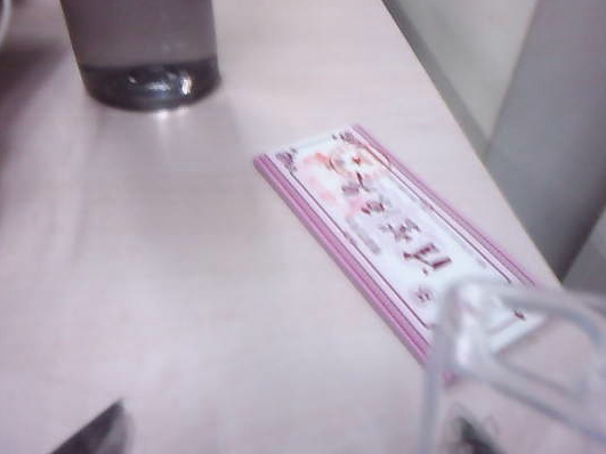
### What's the depth of the pink card seen at (x=389, y=229) in this frame, in inches? Reply in plain English.
8.3in, roughly.

### camera to the point at (x=22, y=48) distance pls
Answer in inches. Reply in plain English.
About 12.2in.

### Please report the distance between the lens and the point at (x=94, y=270). Answer in inches. Reply in plain English.
I'd estimate 7.6in.

### By how much does the camera's distance to the point at (x=211, y=220) exceed its distance to the point at (x=140, y=453), in inches? Reply in plain English.
It's 2.6in deeper.

### Work out how far the point at (x=110, y=341) is from the camera's viewpoint. Answer in inches. Reply in plain English.
The camera is 6.8in from the point at (x=110, y=341).

### How far off is the point at (x=469, y=129) from whoever took this picture, in inches? Reply in plain English.
The depth is 12.9in.

